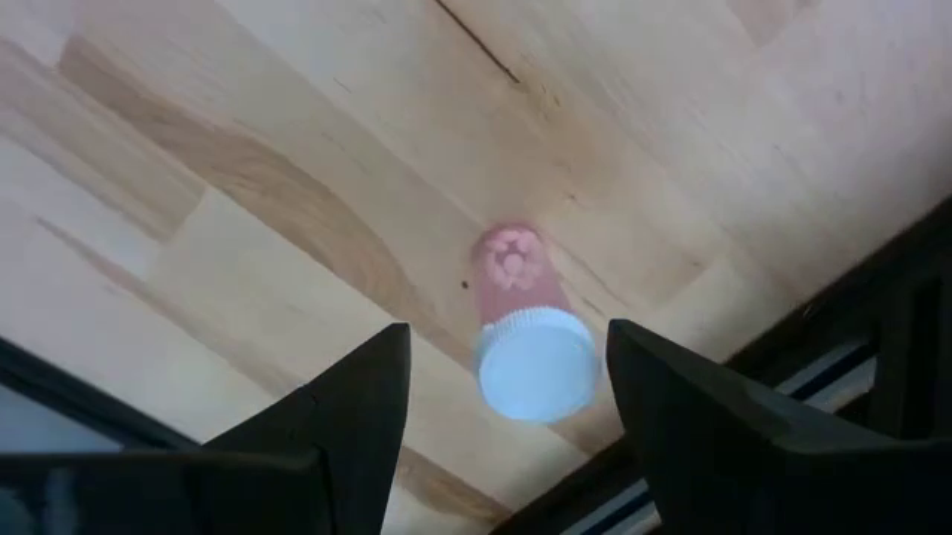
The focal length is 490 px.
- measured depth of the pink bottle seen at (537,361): 0.10m
